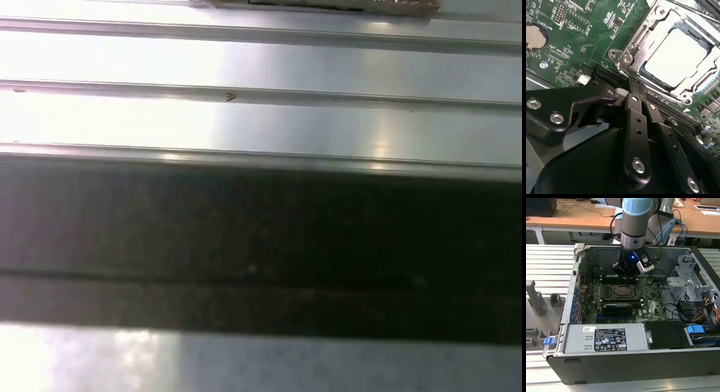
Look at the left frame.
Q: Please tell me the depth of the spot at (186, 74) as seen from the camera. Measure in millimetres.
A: 200 millimetres
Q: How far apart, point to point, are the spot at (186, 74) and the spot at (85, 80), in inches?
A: 2.4 inches
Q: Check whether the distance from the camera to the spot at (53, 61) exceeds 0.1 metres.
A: Yes
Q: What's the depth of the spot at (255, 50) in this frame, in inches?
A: 8.0 inches
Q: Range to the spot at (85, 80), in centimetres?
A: 19.7 centimetres
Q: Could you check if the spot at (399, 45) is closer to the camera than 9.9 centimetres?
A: No
